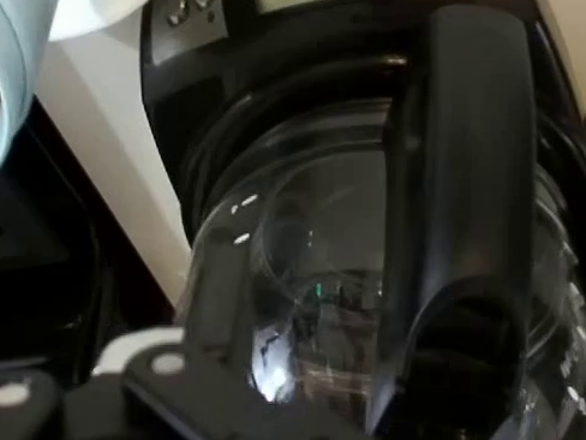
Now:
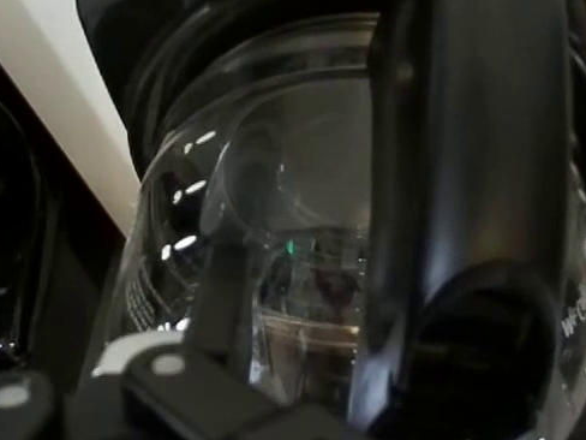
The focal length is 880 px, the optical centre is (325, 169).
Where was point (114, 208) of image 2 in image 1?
[164, 277]
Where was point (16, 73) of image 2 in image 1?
[81, 157]
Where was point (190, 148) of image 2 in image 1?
[236, 209]
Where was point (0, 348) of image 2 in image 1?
hidden
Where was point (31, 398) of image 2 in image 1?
on the gripper
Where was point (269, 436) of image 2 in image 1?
on the gripper
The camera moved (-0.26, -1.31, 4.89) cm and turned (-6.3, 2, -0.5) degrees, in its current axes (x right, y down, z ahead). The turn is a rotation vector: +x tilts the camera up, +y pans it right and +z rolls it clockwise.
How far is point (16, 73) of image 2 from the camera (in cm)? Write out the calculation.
Match in image 1: (81, 157)
Lens distortion: small
Without the rotation = (81, 157) rotated by (6.3, -2, 0.5) degrees = (46, 57)
Disparity in x = 46 - 16 = 30 px
Pixels from centre = 46 - 325 = -279 px
Depth = (focal length · move right - pixels from centre · move ahead) / disparity = (880 · (-0.26) - (-279) · 4.89) / 30 = (-228.8 - (-1364.31)) / 30 = 1135.51 / 30 = 37.9 cm
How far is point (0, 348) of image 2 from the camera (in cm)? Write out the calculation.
Match in image 1: hidden, so can't triangulate
Estimated depth ≈ 35.8 cm
